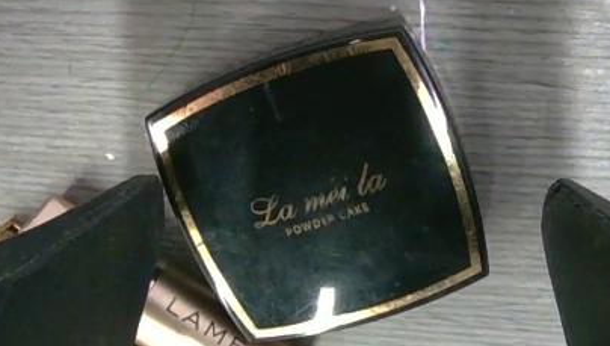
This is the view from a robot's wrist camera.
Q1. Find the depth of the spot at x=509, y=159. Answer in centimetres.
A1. 15.7 cm

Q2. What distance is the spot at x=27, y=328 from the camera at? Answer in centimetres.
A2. 9.6 cm

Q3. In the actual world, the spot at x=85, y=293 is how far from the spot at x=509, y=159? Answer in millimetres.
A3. 99 mm

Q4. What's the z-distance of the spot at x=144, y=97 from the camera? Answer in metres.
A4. 0.164 m

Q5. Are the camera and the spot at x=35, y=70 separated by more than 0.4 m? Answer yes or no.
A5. no

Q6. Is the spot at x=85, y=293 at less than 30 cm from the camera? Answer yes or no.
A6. yes

